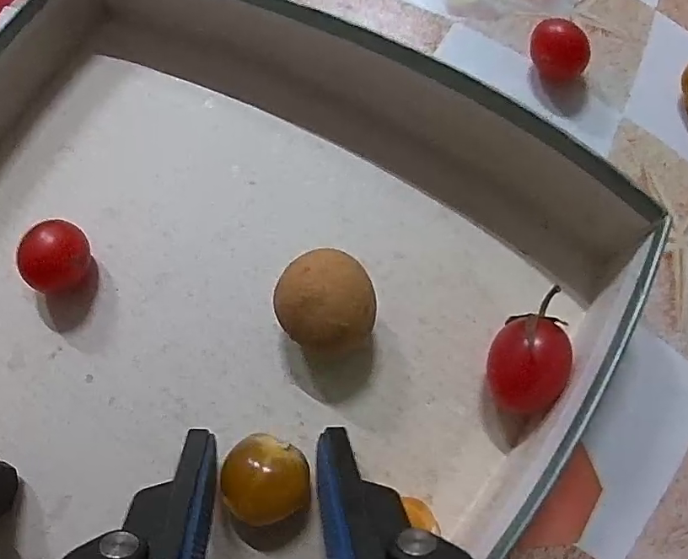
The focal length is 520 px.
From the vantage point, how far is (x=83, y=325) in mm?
140

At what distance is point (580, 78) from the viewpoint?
15.7 centimetres

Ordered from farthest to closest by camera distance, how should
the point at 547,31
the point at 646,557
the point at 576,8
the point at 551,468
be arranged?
the point at 576,8
the point at 547,31
the point at 646,557
the point at 551,468

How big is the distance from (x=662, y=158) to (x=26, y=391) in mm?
219

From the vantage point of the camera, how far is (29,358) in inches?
5.42

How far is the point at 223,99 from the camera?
159 millimetres

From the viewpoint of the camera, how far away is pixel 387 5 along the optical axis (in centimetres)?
16.9

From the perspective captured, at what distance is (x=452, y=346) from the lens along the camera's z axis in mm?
135

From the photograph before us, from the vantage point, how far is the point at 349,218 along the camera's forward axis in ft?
0.478

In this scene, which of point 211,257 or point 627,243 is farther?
point 211,257

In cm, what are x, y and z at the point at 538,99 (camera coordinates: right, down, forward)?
(6.6, -5.9, 15.6)

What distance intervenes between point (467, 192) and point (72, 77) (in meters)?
0.148

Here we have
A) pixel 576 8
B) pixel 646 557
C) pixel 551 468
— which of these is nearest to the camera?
pixel 551 468

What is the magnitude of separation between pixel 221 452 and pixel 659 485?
128 millimetres

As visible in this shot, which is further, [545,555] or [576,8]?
[576,8]

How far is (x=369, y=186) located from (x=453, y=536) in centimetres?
9.9

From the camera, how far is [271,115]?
156 mm

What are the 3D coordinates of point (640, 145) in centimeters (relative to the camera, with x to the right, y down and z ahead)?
(10.1, -4.6, 15.0)

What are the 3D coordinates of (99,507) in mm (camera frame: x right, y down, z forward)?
(-68, 65, 125)

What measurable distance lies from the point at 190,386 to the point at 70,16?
14.6 cm

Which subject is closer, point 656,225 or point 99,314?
point 656,225

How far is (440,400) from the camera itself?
13.2 cm

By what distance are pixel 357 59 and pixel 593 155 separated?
67 mm
